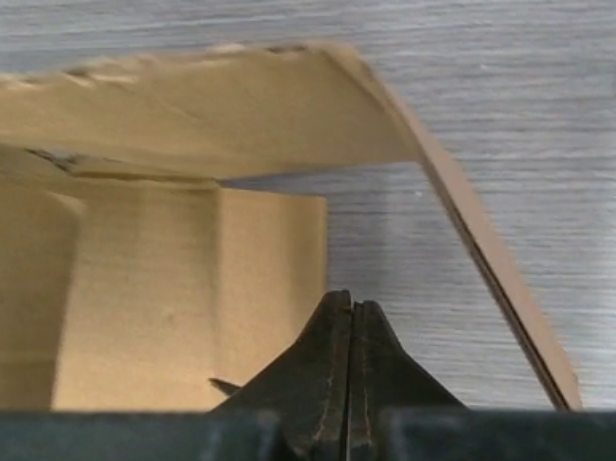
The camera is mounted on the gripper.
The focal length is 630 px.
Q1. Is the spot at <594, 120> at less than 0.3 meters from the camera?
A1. yes

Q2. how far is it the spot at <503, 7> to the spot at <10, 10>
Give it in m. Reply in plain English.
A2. Somewhere around 0.19 meters.

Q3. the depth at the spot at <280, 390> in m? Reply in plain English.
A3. 0.09 meters from the camera.

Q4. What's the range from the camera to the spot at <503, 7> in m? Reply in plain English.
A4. Somewhere near 0.21 meters.

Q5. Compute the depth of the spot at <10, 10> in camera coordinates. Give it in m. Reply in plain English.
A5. Roughly 0.26 meters from the viewpoint.

